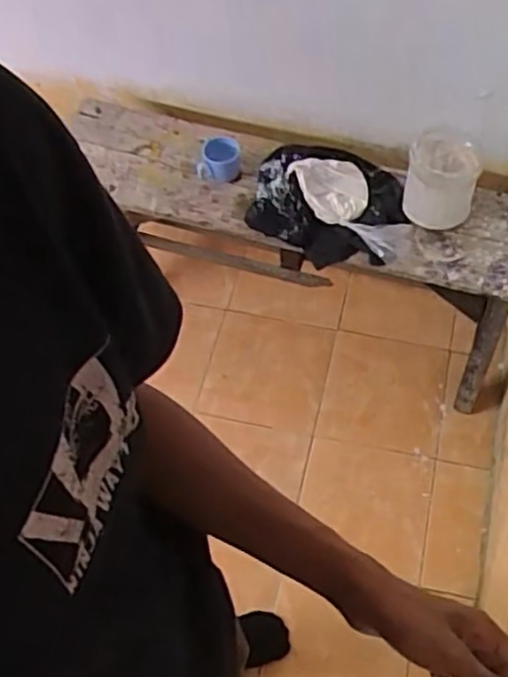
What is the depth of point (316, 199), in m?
1.419
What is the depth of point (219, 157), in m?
1.470
